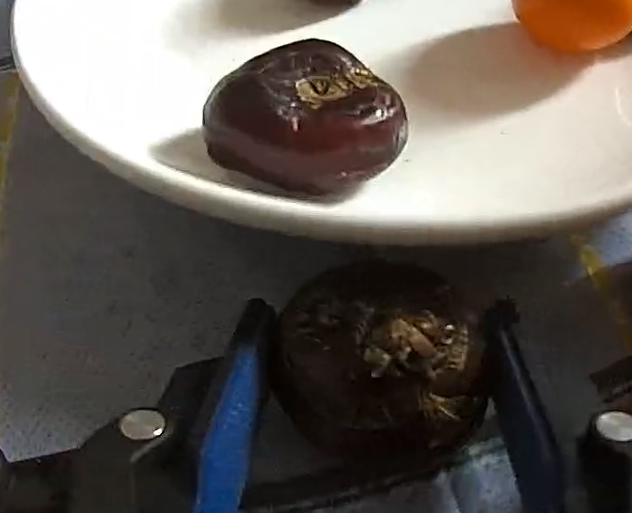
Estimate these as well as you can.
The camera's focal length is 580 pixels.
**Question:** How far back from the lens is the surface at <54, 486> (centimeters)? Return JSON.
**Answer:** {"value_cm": 7.6}

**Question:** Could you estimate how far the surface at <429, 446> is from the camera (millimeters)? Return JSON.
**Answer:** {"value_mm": 100}

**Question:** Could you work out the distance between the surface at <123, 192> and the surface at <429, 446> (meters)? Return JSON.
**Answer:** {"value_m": 0.106}

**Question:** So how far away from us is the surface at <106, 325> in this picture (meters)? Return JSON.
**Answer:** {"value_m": 0.136}

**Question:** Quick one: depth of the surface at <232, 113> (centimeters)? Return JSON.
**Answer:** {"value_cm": 12.1}

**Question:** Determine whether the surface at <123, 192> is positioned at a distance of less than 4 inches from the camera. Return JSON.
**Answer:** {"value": false}

